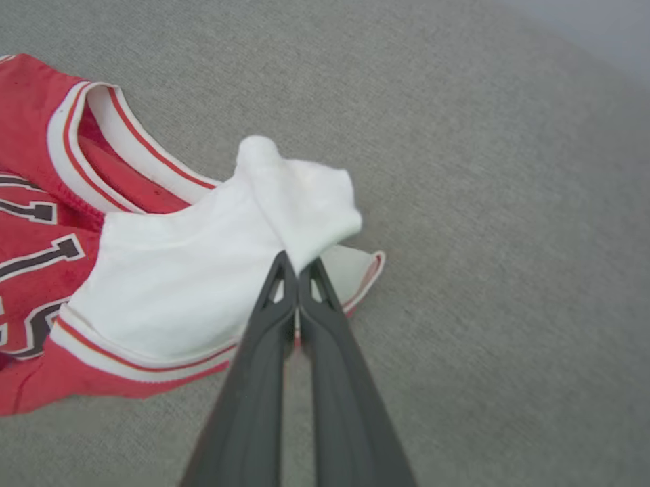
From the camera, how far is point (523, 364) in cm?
17.5

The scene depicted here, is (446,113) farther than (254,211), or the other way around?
(446,113)

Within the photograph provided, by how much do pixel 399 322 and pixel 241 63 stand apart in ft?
0.612

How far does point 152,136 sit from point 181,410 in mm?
158

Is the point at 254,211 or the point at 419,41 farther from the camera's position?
the point at 419,41

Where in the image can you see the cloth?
[296,266]

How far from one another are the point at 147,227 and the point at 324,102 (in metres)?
0.130

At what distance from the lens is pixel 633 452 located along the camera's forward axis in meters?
0.171

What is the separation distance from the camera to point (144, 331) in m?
0.120

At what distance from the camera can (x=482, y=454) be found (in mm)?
164

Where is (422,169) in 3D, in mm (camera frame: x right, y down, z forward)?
(56, -44, 199)

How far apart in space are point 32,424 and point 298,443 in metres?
0.149

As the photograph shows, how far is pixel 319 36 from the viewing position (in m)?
0.220

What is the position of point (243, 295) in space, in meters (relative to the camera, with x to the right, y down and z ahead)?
(-0.028, 0.018, 0.110)

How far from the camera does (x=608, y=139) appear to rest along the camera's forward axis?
8.60 inches

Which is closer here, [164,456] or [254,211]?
[254,211]

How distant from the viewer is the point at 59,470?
0.160 meters

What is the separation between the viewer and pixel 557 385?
0.174 m
